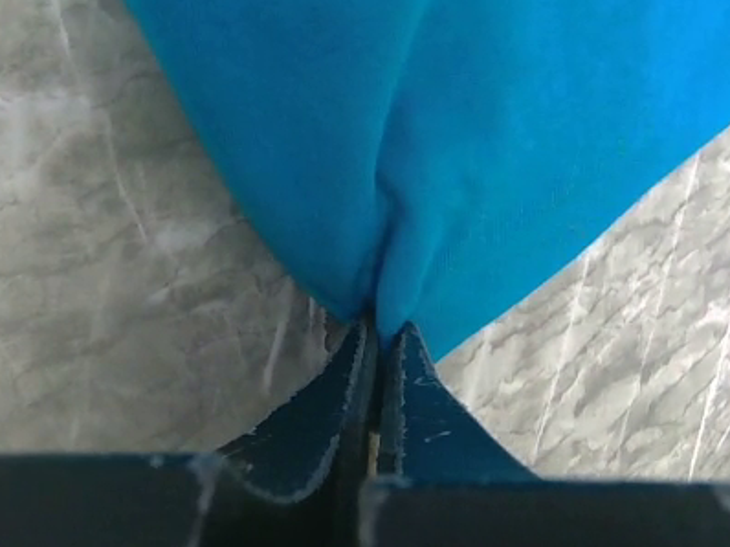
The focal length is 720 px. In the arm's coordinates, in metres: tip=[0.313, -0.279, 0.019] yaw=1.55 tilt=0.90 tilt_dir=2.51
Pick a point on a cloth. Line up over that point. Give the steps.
Cloth: pixel (442, 30)
Going straight down, the gripper lands at: (373, 328)
Gap right in the image ≈ 0.012 m
Gap up in the image ≈ 0.061 m
Image right, in the arm's axes = (cos(yaw), sin(yaw)) = (cos(1.55), sin(1.55)) = (0.021, 1.000)
Image up, in the arm's axes = (-sin(yaw), cos(yaw)) = (-1.000, 0.021)
Move = gap right × image right + gap up × image up = 0.012 × (0.021, 1.000) + 0.061 × (-1.000, 0.021) = (-0.061, 0.013) m
Target = tip + move = (0.313, -0.279) + (-0.061, 0.013) = (0.252, -0.266) m
Distance to move = √((-0.061)² + 0.013²) = 0.062 m
Lined up before the move (within 0.02 m)? 0.062 ≥ 0.02, so no
